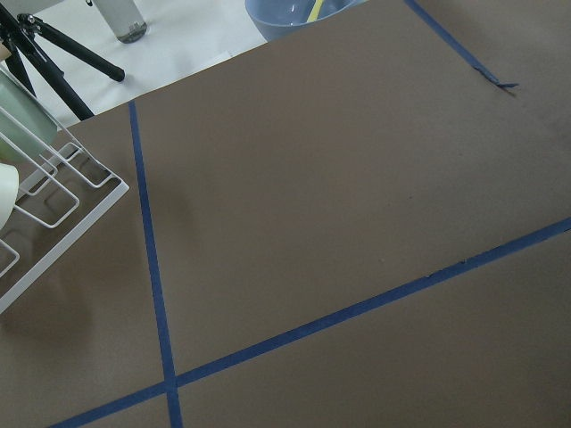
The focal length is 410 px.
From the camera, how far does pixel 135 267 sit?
0.424m

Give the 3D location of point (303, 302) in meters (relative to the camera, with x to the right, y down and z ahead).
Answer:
(0.015, 0.075, 0.361)

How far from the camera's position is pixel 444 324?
324 millimetres

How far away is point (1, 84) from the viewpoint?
0.388 metres

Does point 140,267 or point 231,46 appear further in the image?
point 231,46

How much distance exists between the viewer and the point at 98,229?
46.3 cm

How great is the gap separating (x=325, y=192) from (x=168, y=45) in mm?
577

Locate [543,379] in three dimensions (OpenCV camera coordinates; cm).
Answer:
(18.0, 11.4, 28.8)

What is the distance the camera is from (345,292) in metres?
0.357

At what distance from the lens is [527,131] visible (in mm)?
397

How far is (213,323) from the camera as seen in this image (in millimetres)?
371

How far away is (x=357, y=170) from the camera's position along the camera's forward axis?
42.1cm

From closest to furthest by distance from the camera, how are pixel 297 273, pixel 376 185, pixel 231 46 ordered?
1. pixel 297 273
2. pixel 376 185
3. pixel 231 46

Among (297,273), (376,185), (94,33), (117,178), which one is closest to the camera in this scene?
(297,273)

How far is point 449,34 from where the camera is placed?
493 mm

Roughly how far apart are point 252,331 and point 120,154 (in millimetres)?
299

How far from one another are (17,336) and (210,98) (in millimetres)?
345

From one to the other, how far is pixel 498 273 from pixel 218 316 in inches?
9.44

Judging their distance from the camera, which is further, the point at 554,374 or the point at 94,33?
the point at 94,33

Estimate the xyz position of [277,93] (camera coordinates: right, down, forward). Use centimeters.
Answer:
(-1.1, -15.2, 51.1)

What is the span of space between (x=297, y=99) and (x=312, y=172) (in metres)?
0.114

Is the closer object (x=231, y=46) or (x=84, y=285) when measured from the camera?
(x=84, y=285)

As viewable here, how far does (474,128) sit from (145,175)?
36.4cm
